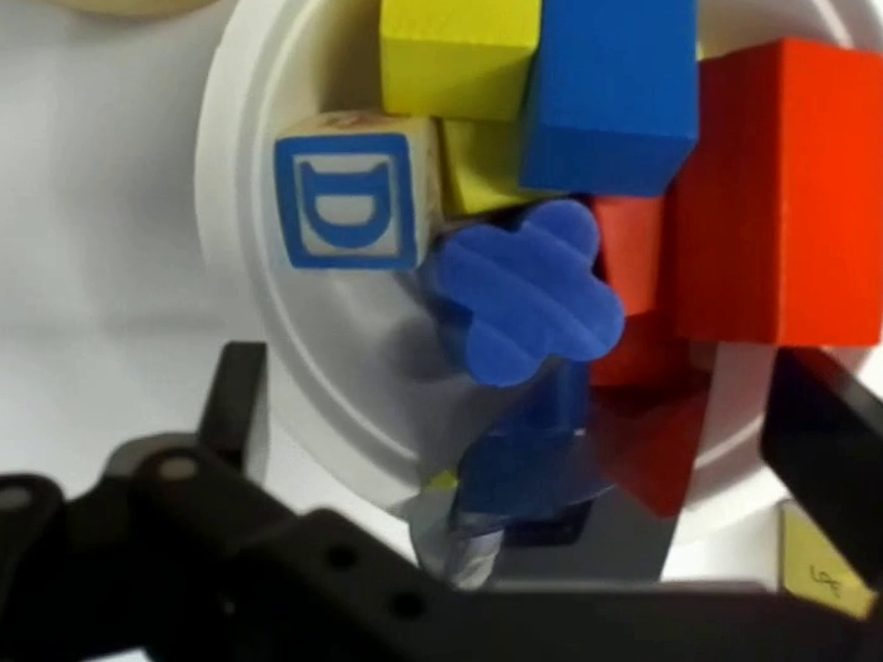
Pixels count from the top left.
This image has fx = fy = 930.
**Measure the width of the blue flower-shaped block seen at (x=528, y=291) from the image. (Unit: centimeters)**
About 3.2 centimeters.

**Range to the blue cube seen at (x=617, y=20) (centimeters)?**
I'd estimate 17.0 centimeters.

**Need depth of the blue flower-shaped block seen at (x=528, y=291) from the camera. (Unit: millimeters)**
Looks like 186 millimeters.

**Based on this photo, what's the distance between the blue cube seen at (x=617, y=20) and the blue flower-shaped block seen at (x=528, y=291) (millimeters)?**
Somewhere around 54 millimeters.

